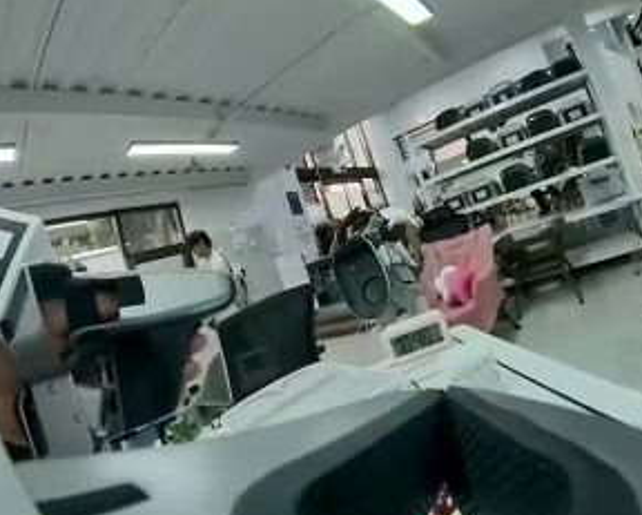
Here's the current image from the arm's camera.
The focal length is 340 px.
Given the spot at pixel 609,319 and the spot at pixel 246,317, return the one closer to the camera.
spot at pixel 246,317
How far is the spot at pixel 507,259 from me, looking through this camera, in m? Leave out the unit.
2.74
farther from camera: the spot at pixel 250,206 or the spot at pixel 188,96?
spot at pixel 250,206
